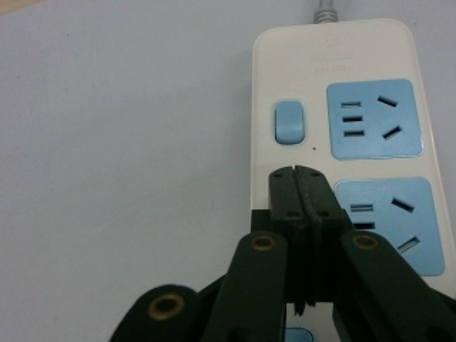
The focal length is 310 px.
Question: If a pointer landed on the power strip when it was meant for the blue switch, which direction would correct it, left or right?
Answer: Left

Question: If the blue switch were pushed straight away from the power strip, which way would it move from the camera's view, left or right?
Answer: Left

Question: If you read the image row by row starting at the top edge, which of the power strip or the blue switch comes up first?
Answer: The power strip

